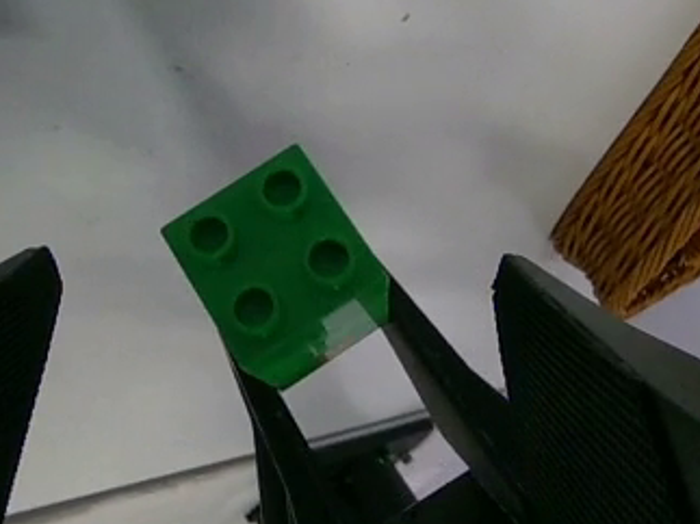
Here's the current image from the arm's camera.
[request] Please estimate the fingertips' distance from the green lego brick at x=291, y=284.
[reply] The fingertips are 0.6 cm from the green lego brick at x=291, y=284.
